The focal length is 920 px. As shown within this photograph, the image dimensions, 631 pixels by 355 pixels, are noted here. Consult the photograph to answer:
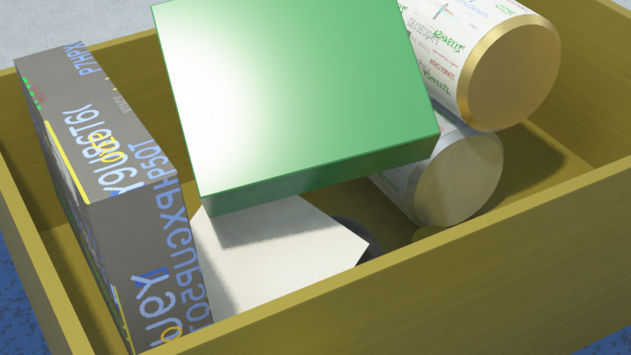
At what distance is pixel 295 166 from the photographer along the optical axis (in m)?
0.443

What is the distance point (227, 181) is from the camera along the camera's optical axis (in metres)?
0.441

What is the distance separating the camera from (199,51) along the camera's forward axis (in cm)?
45.8

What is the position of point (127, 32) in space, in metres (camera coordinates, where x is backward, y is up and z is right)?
(-2.246, 0.353, -0.456)

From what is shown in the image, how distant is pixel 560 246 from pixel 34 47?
6.415 feet

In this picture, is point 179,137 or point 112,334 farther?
point 179,137

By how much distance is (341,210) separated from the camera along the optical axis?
1.996 feet

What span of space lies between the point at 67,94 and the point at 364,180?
0.237 meters

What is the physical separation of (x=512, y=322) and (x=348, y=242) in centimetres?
9.3

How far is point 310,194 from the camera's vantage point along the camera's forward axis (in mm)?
624

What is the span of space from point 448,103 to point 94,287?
23.9 cm

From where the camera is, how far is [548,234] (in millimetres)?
435

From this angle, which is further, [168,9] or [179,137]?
[179,137]

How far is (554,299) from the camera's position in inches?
18.43

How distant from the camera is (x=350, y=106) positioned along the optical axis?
45.1cm

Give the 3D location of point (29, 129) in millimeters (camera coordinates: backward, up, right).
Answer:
(-560, 29, -173)

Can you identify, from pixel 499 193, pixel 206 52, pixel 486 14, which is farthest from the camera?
pixel 499 193

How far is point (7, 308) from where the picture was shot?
0.552m

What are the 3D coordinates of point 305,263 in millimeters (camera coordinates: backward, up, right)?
(-483, -45, -5)

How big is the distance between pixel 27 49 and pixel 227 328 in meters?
1.975

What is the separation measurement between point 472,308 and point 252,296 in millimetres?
113

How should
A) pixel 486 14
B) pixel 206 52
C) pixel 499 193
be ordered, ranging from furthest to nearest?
pixel 499 193
pixel 486 14
pixel 206 52

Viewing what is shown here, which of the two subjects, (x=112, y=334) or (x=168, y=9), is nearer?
(x=168, y=9)
